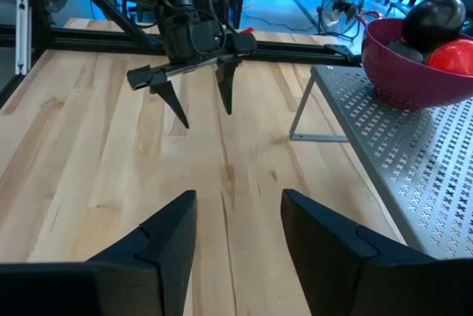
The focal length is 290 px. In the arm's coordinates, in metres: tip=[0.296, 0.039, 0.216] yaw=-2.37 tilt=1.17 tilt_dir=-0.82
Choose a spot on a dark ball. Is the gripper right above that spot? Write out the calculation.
Dark ball: at (436, 18)
Where the gripper would land: below the image
Gap right in the image ≈ 0.232 m
Gap up in the image ≈ 0.268 m
Image right, in the arm's axes = (cos(yaw), sin(yaw)) = (cos(-2.37), sin(-2.37)) = (-0.717, -0.697)
Image up, in the arm's axes = (-sin(yaw), cos(yaw)) = (0.697, -0.717)
Move = gap right * image right + gap up * image up = 0.232 * (-0.717, -0.697) + 0.268 * (0.697, -0.717) = (0.020, -0.354) m
New position = tip + move = (0.296, 0.039) + (0.020, -0.354) = (0.316, -0.315) m
Length of the move = sqrt(0.020^2 + (-0.354)^2) = 0.355 m
Lined up (within 0.02 m)? 0.355 >= 0.02, so no
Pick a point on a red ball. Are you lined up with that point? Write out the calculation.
Red ball: at (462, 56)
Where the gripper would land: below the image
Gap right in the image ≈ 0.239 m
Gap up in the image ≈ 0.214 m
Image right, in the arm's axes = (cos(yaw), sin(yaw)) = (cos(-2.37), sin(-2.37)) = (-0.717, -0.697)
Image up, in the arm's axes = (-sin(yaw), cos(yaw)) = (0.697, -0.717)
Move = gap right * image right + gap up * image up = 0.239 * (-0.717, -0.697) + 0.214 * (0.697, -0.717) = (-0.022, -0.320) m
New position = tip + move = (0.296, 0.039) + (-0.022, -0.320) = (0.274, -0.281) m
Length of the move = sqrt((-0.022)^2 + (-0.320)^2) = 0.321 m
Lined up (within 0.02 m)? 0.321 >= 0.02, so no
